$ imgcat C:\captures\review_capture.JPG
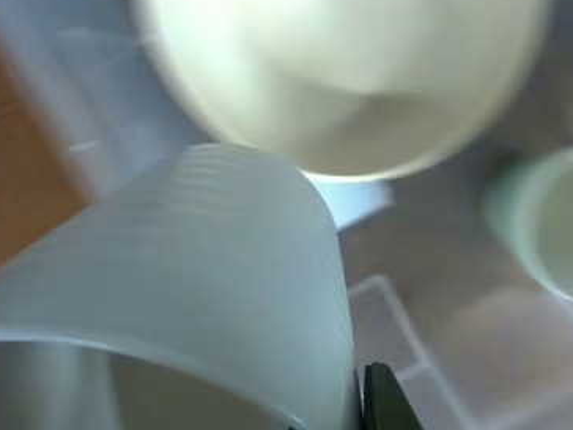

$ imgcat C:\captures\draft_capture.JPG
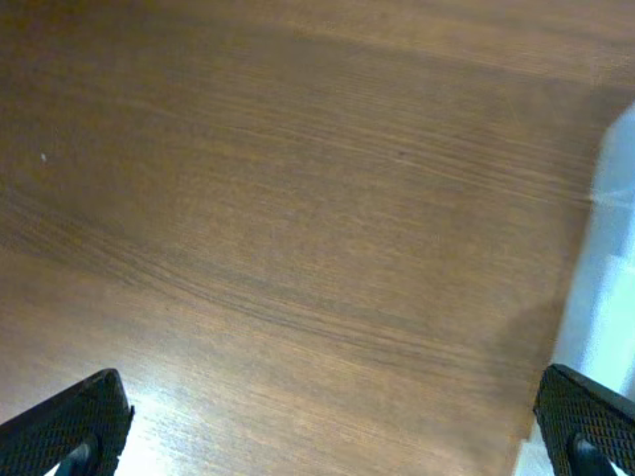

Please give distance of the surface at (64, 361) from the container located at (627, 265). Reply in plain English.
In the real scene, the surface at (64, 361) and the container located at (627, 265) are separated by 52.0 cm, point to point.
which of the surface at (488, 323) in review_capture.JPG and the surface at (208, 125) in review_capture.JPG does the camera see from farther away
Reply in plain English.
Comparing the surface at (208, 125) in review_capture.JPG and the surface at (488, 323) in review_capture.JPG, the more distant object is the surface at (488, 323) in review_capture.JPG.
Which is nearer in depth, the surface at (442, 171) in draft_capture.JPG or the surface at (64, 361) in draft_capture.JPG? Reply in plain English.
Comparing the surface at (442, 171) in draft_capture.JPG with the surface at (64, 361) in draft_capture.JPG, the nearer to the camera is the surface at (442, 171) in draft_capture.JPG.
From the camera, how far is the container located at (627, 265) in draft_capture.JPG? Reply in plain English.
The container located at (627, 265) in draft_capture.JPG is at a depth of 33.2 cm.
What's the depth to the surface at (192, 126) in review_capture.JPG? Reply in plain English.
The range from the camera to the surface at (192, 126) in review_capture.JPG is 34.9 cm.
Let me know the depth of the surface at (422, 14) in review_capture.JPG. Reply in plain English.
The z-distance from the camera to the surface at (422, 14) in review_capture.JPG is 29.8 cm.
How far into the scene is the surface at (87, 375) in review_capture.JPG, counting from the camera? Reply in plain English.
The depth of the surface at (87, 375) in review_capture.JPG is 12.7 cm.
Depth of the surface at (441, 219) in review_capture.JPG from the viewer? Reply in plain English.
The camera depth at the surface at (441, 219) in review_capture.JPG is 34.4 cm.
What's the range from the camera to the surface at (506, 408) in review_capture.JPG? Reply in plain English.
The image puts the surface at (506, 408) in review_capture.JPG at a depth of 36.1 cm.
